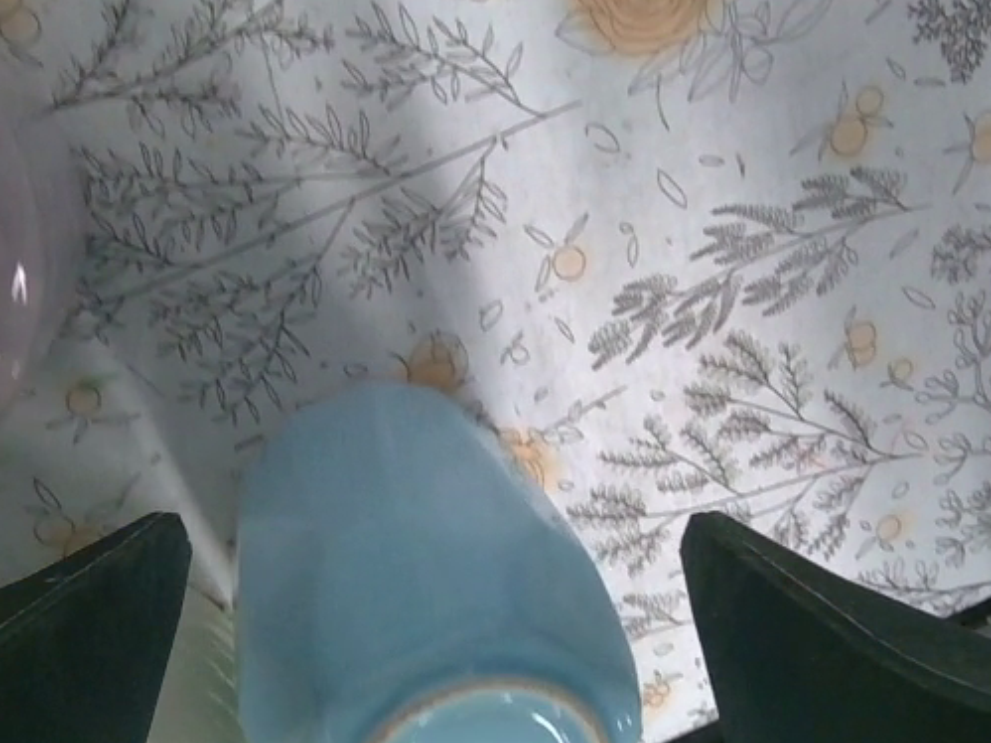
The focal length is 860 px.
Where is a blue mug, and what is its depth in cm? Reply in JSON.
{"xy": [439, 696], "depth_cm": 13.4}
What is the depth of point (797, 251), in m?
0.248
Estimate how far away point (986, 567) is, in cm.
30.0
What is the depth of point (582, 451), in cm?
25.1
